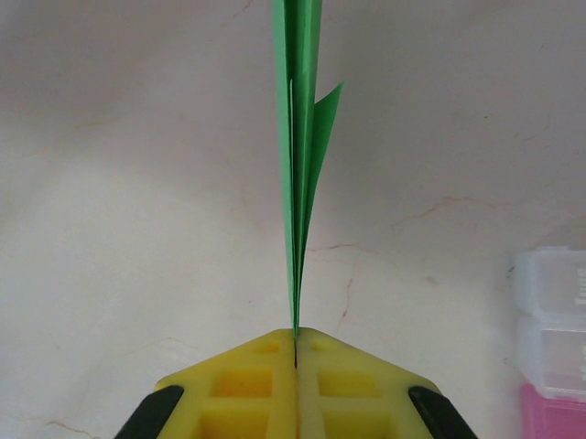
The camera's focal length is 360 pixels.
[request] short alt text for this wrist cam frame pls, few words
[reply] Yellow gripper holding folded green paper
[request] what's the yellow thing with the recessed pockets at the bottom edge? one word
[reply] gripper
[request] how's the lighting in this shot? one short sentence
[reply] It's fairly dim and uneven, with soft shadows across the pale surface.
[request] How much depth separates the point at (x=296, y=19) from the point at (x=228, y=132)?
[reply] 13.3 cm.
